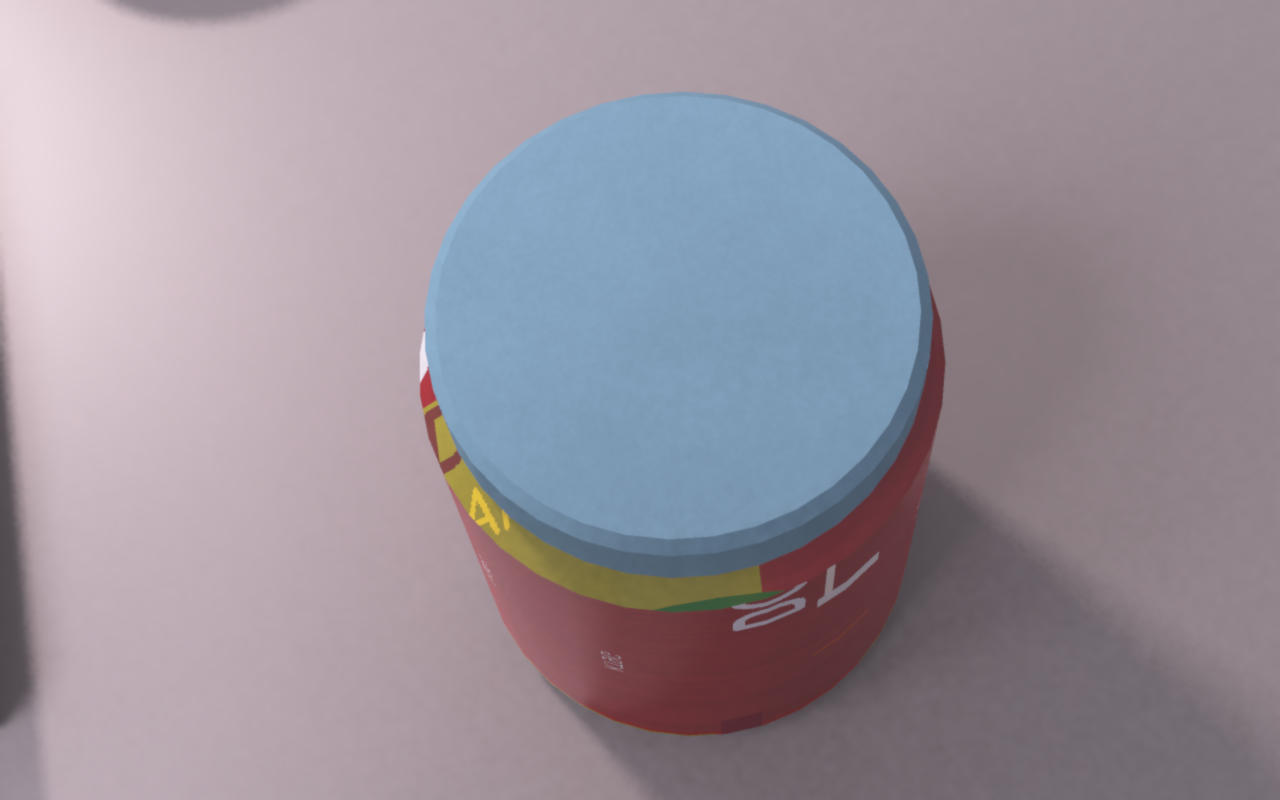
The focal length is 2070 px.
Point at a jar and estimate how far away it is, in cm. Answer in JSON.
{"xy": [685, 405], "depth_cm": 31.6}
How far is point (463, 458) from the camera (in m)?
0.326
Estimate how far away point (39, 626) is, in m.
0.427
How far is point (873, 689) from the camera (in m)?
0.413
